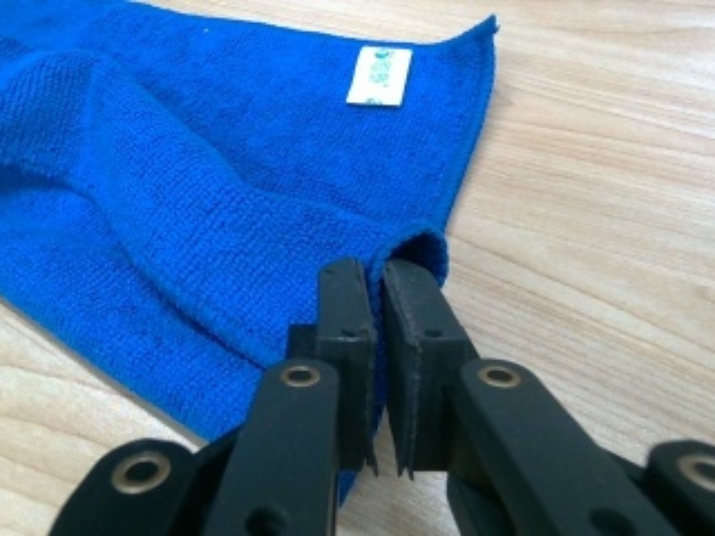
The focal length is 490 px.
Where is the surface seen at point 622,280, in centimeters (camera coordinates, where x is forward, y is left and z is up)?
(14.3, -7.5, -0.4)

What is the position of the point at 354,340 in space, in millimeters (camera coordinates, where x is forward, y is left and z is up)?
(75, 1, -11)

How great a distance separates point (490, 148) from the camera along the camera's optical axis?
0.561 feet

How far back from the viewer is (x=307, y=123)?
179mm

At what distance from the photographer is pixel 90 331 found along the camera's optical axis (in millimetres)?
125

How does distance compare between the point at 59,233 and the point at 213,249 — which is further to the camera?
the point at 59,233

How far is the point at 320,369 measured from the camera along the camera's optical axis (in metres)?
0.07

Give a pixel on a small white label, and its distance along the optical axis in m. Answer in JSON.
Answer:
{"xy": [380, 77], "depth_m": 0.186}

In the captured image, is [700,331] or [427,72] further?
[427,72]

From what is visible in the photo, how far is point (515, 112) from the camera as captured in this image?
0.587 ft

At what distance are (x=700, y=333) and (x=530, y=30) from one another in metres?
0.14

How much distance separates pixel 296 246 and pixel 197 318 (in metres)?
0.03

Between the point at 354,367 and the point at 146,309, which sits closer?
the point at 354,367

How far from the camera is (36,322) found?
0.458 feet

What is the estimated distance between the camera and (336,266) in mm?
102

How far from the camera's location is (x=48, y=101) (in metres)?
0.17

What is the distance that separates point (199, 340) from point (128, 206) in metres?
0.06

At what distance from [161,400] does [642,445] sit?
0.11m
